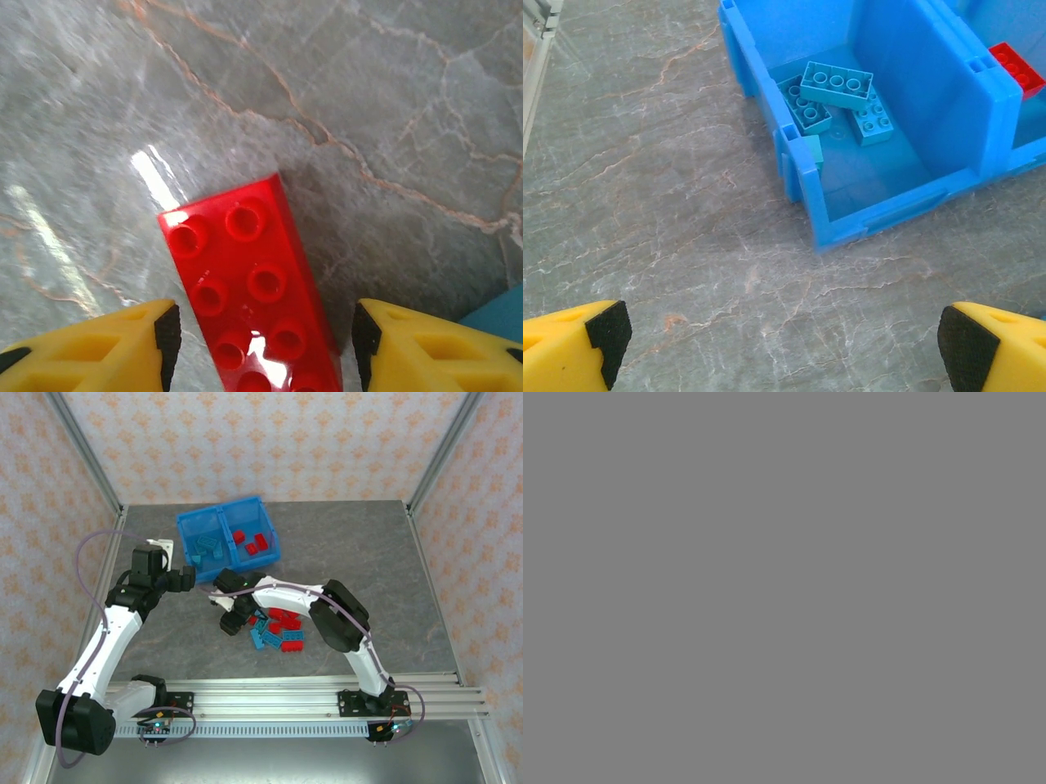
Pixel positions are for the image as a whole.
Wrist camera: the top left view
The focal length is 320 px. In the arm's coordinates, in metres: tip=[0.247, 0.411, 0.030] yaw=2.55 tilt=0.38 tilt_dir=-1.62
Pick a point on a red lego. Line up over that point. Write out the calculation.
Red lego: pixel (253, 294)
Where the gripper would land: (265, 313)
Gap right in the image: about -0.001 m
Gap up in the image: about 0.012 m
Image right, in the arm's axes = (cos(yaw), sin(yaw)) = (cos(2.55), sin(2.55)) = (-0.830, 0.558)
Image up, in the arm's axes = (-sin(yaw), cos(yaw)) = (-0.558, -0.830)
Move = gap right * image right + gap up * image up = -0.001 * (-0.830, 0.558) + 0.012 * (-0.558, -0.830) = (-0.006, -0.011) m
New position = tip + move = (0.247, 0.411) + (-0.006, -0.011) = (0.241, 0.400) m
Length of the move = sqrt((-0.006)^2 + (-0.011)^2) = 0.013 m
Lined up to begin with (within 0.02 m)? 0.013 < 0.02, so yes
